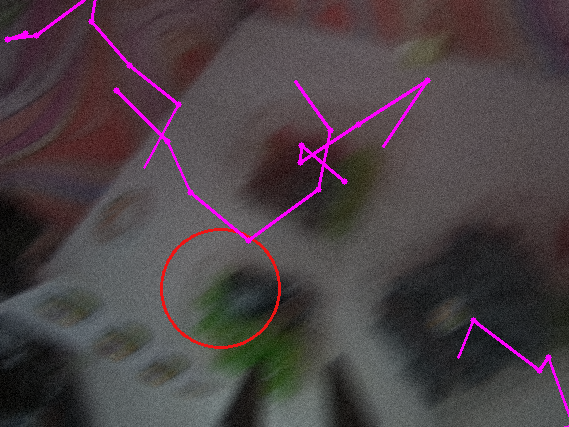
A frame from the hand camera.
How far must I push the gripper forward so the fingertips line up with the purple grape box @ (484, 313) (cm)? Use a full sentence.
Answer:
The fingertips would draw level with the purple grape box @ (484, 313) after a forward move of 11.2 cm.
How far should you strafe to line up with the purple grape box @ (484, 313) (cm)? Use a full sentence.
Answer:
The left/right gap between the gripper fingers and the purple grape box @ (484, 313) measures 15.4 cm right.
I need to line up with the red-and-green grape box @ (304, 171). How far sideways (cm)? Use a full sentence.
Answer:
The side offset from the fingertips to the red-and-green grape box @ (304, 171) works out to 0.7 cm right.
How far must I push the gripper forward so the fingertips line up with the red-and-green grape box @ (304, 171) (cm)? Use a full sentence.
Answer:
The forward distance from the fingertips along the tool axis to the red-and-green grape box @ (304, 171) is 28.4 cm.
